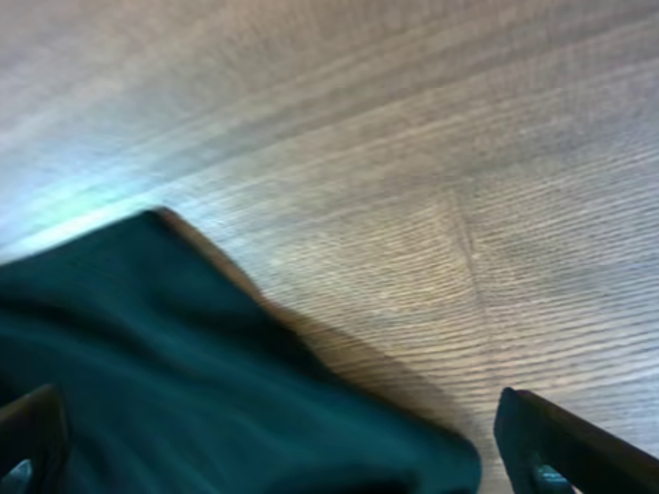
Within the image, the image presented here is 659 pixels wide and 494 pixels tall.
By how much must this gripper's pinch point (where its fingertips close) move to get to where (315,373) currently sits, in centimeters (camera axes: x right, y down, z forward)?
(0.0, 3.0, 13.4)

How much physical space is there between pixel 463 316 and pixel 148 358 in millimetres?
171

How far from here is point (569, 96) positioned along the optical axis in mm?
192

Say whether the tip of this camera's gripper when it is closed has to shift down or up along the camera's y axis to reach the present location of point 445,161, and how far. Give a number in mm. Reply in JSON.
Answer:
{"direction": "up", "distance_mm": 73}

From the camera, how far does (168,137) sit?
0.749 feet

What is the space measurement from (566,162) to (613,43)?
1.93 inches

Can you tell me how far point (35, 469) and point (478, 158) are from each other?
0.623 ft

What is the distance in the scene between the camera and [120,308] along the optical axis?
246 mm

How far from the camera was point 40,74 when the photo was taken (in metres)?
0.238

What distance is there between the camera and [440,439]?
8.63 inches

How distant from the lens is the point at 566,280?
0.201 metres

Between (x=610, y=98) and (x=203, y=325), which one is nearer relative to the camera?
(x=610, y=98)

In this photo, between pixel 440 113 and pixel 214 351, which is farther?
pixel 214 351

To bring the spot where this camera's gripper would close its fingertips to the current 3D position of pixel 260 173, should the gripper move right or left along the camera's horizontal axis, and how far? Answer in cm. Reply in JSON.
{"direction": "left", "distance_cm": 2.7}

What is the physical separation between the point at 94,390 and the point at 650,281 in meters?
0.291

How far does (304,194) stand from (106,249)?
0.120m

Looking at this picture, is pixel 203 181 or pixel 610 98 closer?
pixel 610 98

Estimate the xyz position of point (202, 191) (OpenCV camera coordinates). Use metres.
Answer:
(-0.067, -0.029, 0.228)

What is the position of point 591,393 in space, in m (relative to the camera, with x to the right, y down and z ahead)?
(0.115, 0.065, 0.206)

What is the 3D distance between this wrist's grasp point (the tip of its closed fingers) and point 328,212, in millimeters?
133

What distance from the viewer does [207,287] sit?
9.19 inches

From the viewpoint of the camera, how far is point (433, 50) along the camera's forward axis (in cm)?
19.9

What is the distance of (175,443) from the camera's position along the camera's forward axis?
0.251m

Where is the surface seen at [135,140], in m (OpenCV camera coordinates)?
(-0.105, -0.057, 0.232)

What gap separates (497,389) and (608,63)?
14.6 cm
